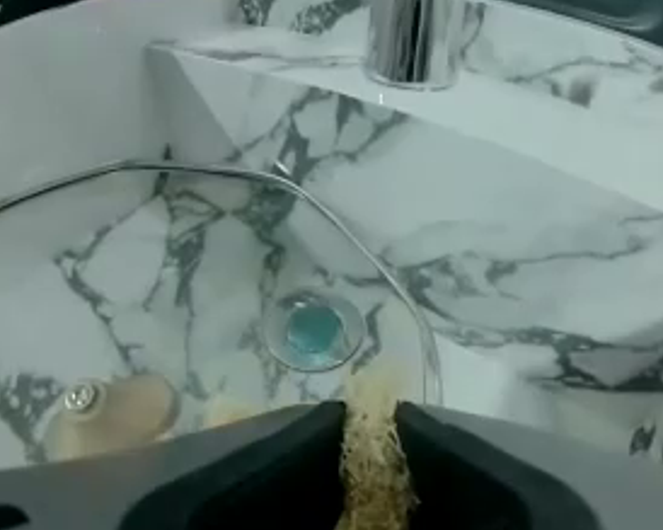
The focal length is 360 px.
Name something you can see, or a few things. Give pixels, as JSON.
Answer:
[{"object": "glass pot lid", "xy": [44, 291]}]

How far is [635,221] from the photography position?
0.341 feet

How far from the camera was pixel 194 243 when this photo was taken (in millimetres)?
269

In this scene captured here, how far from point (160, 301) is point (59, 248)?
11.0 cm

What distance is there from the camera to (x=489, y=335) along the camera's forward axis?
0.614ft

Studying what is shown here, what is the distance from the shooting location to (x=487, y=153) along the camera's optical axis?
12.7 centimetres

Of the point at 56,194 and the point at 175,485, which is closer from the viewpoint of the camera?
the point at 175,485

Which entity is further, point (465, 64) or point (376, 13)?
point (465, 64)

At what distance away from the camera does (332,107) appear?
161 millimetres

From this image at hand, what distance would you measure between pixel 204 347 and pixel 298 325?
5.7 cm

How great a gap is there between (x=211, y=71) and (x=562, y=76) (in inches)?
7.88

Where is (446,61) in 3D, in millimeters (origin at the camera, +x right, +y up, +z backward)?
(54, 96, -151)

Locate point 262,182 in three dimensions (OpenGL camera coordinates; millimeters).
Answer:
(-45, 53, -231)

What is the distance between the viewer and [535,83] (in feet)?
0.53

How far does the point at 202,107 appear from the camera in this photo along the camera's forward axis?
0.23 metres

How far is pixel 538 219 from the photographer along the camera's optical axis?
5.09 inches

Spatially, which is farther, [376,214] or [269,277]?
[269,277]

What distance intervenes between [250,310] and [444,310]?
0.12 metres
